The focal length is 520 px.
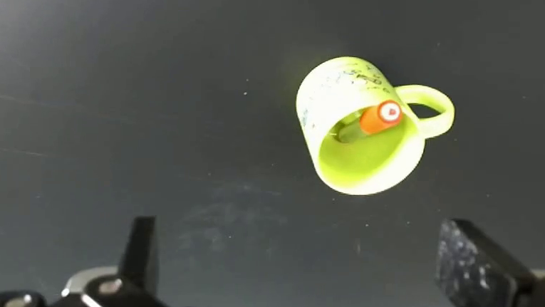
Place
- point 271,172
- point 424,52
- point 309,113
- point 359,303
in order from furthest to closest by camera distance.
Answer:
1. point 359,303
2. point 271,172
3. point 424,52
4. point 309,113

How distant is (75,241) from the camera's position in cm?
55.4

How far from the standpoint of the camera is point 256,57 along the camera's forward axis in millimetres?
474

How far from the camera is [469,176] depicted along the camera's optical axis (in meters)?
0.58

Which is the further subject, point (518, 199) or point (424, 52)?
point (518, 199)

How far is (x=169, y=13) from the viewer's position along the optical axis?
17.43 inches

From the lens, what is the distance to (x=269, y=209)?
1.853ft

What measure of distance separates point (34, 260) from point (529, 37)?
54.5 centimetres

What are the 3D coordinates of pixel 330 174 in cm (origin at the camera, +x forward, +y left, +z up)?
(45.7, -4.9, -1.9)

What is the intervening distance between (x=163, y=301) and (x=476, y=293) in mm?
525

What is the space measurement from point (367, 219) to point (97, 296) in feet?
1.66

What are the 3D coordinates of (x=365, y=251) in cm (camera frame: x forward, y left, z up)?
(61.5, -10.5, -11.3)

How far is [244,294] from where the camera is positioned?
627 mm

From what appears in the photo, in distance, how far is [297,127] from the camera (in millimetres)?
517

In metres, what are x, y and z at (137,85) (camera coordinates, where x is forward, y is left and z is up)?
(0.471, 0.124, 0.063)

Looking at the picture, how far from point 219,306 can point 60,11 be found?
388 mm

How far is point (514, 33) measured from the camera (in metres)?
0.50

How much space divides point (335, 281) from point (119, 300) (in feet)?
1.81

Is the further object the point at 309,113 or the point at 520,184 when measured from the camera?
the point at 520,184

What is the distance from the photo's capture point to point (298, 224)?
1.905 feet

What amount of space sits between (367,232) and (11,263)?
405mm

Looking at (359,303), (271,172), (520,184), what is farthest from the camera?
(359,303)
